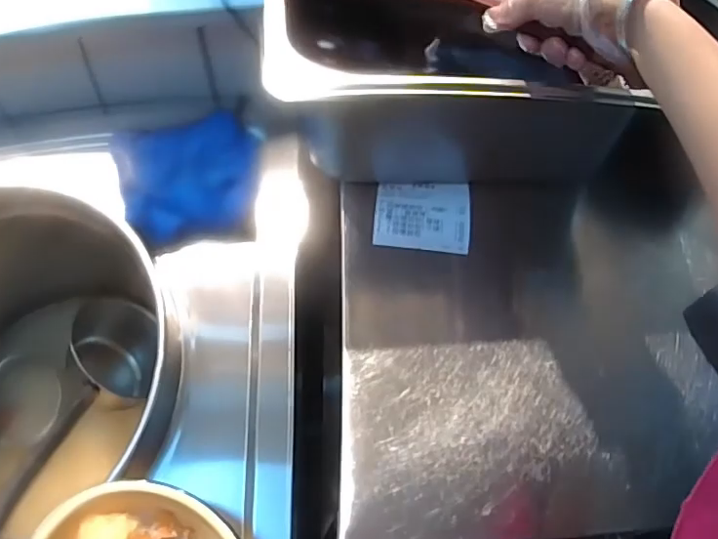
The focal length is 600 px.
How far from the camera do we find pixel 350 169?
0.500 metres

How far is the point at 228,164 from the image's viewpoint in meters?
0.622

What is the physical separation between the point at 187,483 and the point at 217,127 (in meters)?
0.391

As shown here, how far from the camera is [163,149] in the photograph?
0.632 m

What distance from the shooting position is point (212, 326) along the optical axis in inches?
21.89

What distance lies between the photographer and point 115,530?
0.407 metres

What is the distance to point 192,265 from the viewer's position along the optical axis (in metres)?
0.585

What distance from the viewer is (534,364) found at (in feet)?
1.452

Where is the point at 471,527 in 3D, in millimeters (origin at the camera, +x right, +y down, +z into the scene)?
(83, 174, 382)

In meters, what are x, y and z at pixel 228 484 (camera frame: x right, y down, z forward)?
(-0.112, 0.190, 0.496)

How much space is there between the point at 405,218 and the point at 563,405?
195 mm

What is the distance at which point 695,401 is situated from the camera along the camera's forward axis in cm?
43.5

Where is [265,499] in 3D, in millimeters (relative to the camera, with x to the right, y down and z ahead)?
(-78, 199, 488)

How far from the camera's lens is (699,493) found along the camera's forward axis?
24.6cm
